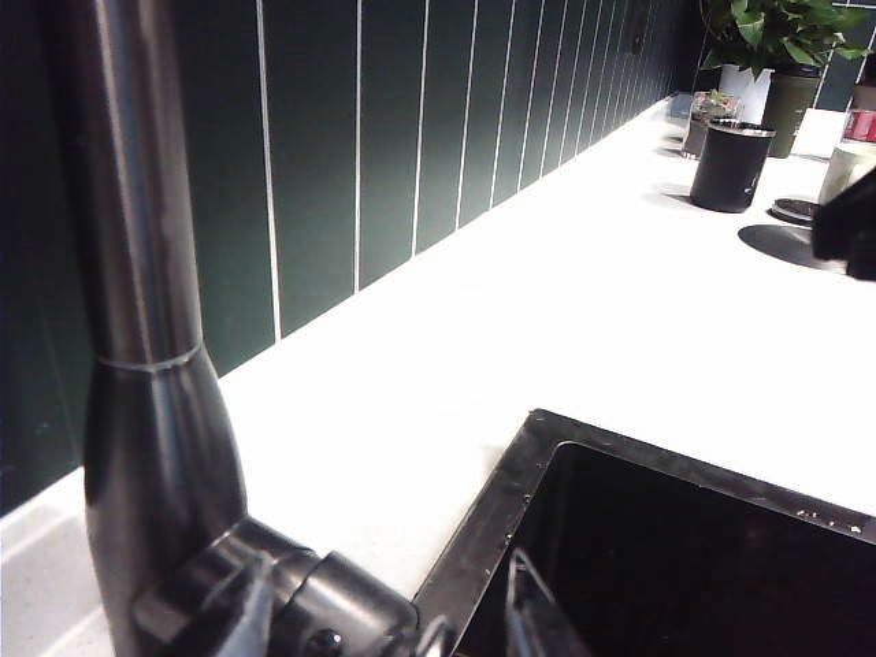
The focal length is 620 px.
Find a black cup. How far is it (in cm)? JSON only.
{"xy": [737, 147], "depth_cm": 80.4}
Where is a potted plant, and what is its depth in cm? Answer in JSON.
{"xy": [758, 37], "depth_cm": 132.9}
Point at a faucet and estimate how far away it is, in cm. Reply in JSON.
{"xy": [199, 581], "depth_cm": 16.1}
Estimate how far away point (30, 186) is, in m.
0.190
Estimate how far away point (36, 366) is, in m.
0.208
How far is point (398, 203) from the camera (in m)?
0.414
